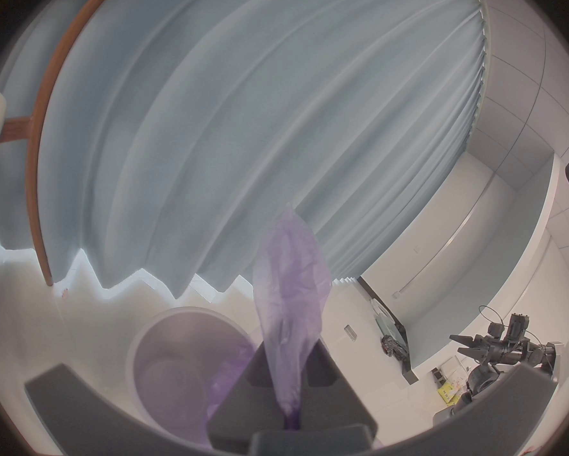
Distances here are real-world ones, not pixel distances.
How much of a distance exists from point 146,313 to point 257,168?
1.588 feet

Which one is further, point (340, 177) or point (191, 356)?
point (340, 177)

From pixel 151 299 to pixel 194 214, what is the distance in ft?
0.966

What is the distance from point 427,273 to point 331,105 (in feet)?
7.519

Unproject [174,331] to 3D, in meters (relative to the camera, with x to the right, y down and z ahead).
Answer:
(-0.206, 0.190, 0.241)

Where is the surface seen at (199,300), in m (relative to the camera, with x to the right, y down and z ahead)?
(-0.291, 0.244, 0.498)

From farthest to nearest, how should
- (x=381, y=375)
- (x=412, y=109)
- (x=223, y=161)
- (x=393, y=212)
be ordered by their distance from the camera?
(x=393, y=212) → (x=381, y=375) → (x=412, y=109) → (x=223, y=161)

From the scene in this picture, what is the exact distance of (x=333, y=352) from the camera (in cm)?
71.3

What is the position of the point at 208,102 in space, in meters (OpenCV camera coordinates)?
(-0.145, -0.240, 0.256)

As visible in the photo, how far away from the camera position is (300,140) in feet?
1.292

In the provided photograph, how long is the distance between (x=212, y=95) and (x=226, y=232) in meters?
0.363

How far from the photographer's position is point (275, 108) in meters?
0.297

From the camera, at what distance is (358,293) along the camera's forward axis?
169.3 centimetres

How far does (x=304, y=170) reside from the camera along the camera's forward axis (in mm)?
425

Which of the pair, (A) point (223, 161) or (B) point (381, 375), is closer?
(A) point (223, 161)

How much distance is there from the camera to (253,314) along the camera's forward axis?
23.92 inches

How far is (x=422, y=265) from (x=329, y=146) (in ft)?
7.194

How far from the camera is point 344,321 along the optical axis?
1.036 m

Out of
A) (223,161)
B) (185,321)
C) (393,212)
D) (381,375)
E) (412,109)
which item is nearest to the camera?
(185,321)

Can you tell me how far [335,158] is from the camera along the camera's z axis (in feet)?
1.352

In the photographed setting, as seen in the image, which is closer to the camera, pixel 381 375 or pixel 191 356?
pixel 191 356

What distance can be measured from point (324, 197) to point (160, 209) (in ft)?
1.653

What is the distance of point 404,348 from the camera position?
3.348 ft
